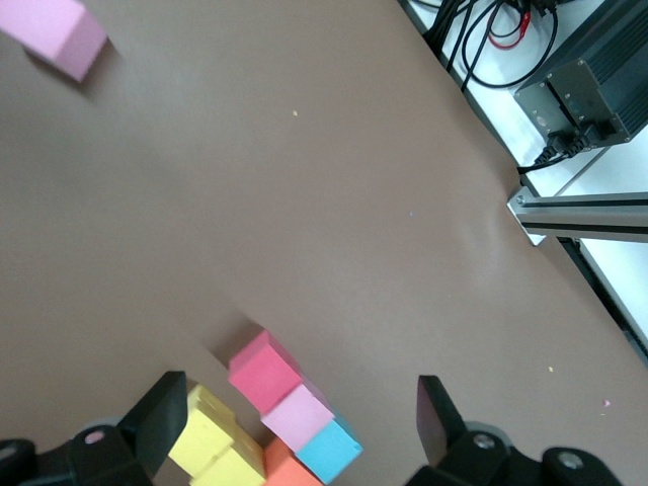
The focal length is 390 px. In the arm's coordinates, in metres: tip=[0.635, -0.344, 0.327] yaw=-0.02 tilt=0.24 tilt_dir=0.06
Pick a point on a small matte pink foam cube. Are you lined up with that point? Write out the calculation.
Small matte pink foam cube: at (264, 372)
Spot straight below the gripper: (256, 280)
Gap right in the image ≈ 0.002 m
Gap up in the image ≈ -0.094 m
Image right, in the arm's axes = (cos(yaw), sin(yaw)) = (cos(-0.02), sin(-0.02)) = (1.000, -0.020)
Image up, in the arm's axes = (-sin(yaw), cos(yaw)) = (0.020, 1.000)
Move = gap right · image right + gap up · image up = 0.002 · (1.000, -0.020) + (-0.094) · (0.020, 1.000) = (0.000, -0.094) m
Goal = tip + move = (0.635, -0.344) + (0.000, -0.094) = (0.635, -0.438) m
Length of the move = √(0.000² + (-0.094)²) = 0.094 m
Lined up (within 0.02 m)? 0.094 ≥ 0.02, so no
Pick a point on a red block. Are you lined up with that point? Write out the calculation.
Red block: at (285, 471)
Spot straight below the gripper: (256, 280)
Gap right in the image ≈ 0.020 m
Gap up in the image ≈ -0.216 m
Image right, in the arm's axes = (cos(yaw), sin(yaw)) = (cos(-0.02), sin(-0.02)) = (1.000, -0.020)
Image up, in the arm's axes = (-sin(yaw), cos(yaw)) = (0.020, 1.000)
Move = gap right · image right + gap up · image up = 0.020 · (1.000, -0.020) + (-0.216) · (0.020, 1.000) = (0.016, -0.216) m
Goal = tip + move = (0.635, -0.344) + (0.016, -0.216) = (0.651, -0.560) m
Length of the move = √(0.016² + (-0.216)²) = 0.217 m
Lined up (within 0.02 m)? 0.217 ≥ 0.02, so no
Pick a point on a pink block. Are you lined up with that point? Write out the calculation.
Pink block: at (302, 414)
Spot straight below the gripper: (256, 280)
Gap right in the image ≈ 0.042 m
Gap up in the image ≈ -0.148 m
Image right, in the arm's axes = (cos(yaw), sin(yaw)) = (cos(-0.02), sin(-0.02)) = (1.000, -0.020)
Image up, in the arm's axes = (-sin(yaw), cos(yaw)) = (0.020, 1.000)
Move = gap right · image right + gap up · image up = 0.042 · (1.000, -0.020) + (-0.148) · (0.020, 1.000) = (0.039, -0.149) m
Goal = tip + move = (0.635, -0.344) + (0.039, -0.149) = (0.674, -0.493) m
Length of the move = √(0.039² + (-0.149)²) = 0.154 m
Lined up (within 0.02 m)? 0.154 ≥ 0.02, so no
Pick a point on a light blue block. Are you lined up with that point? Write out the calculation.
Light blue block: at (334, 448)
Spot straight below the gripper: (256, 280)
Gap right in the image ≈ 0.080 m
Gap up in the image ≈ -0.195 m
Image right, in the arm's axes = (cos(yaw), sin(yaw)) = (cos(-0.02), sin(-0.02)) = (1.000, -0.020)
Image up, in the arm's axes = (-sin(yaw), cos(yaw)) = (0.020, 1.000)
Move = gap right · image right + gap up · image up = 0.080 · (1.000, -0.020) + (-0.195) · (0.020, 1.000) = (0.076, -0.197) m
Goal = tip + move = (0.635, -0.344) + (0.076, -0.197) = (0.711, -0.541) m
Length of the move = √(0.076² + (-0.197)²) = 0.211 m
Lined up (within 0.02 m)? 0.211 ≥ 0.02, so no
